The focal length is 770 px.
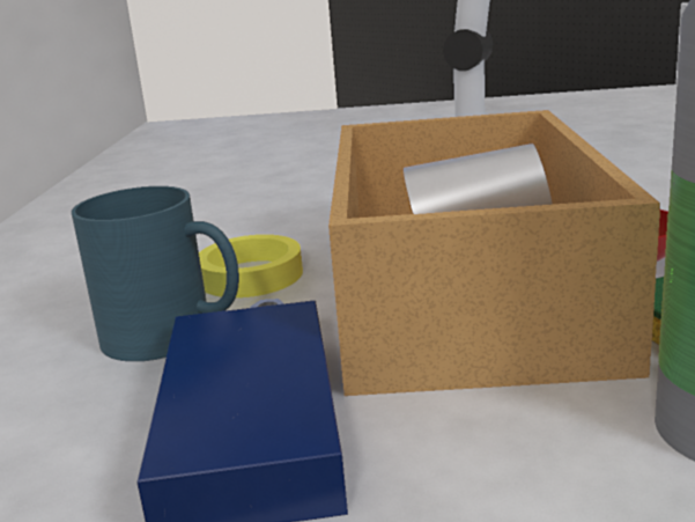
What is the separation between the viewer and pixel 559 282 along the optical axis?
0.483 meters

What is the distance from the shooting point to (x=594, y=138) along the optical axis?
3.655 ft

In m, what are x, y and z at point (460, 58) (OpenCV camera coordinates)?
(0.145, -0.260, 0.985)

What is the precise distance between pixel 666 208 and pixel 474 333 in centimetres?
41.3

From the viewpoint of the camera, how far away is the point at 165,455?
1.322 feet

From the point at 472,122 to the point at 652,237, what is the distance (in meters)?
0.298

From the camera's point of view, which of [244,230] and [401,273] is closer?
[401,273]

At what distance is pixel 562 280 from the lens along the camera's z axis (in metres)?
0.482

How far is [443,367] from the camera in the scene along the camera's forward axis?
1.661ft

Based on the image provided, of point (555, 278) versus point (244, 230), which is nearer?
point (555, 278)

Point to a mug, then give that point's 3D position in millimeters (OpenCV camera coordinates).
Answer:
[146,267], at (-145, 5, 560)

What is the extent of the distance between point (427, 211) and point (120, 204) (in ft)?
0.809

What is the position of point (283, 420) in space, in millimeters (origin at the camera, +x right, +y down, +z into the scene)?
(-35, 87, 424)

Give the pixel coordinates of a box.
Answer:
(242, 426)

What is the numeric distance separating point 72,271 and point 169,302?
0.247m

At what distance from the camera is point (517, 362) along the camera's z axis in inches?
19.85

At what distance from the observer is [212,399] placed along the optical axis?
17.73 inches

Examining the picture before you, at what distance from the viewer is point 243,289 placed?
67.8 centimetres

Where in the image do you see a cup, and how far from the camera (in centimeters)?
(479, 182), 57.2 centimeters
